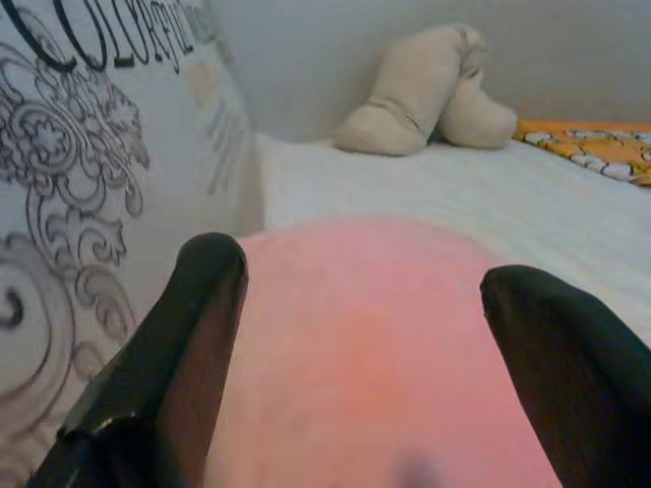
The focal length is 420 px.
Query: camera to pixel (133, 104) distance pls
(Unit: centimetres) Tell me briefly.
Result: The camera sees pixel (133, 104) at a depth of 27.1 cm.
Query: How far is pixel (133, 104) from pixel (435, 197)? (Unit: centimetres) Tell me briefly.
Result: The real-world distance between pixel (133, 104) and pixel (435, 197) is approximately 60.2 cm.
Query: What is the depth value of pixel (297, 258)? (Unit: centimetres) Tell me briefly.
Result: From the lens, pixel (297, 258) is about 28.9 cm away.
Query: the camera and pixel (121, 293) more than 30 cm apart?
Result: No.
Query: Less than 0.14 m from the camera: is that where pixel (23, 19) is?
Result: No.
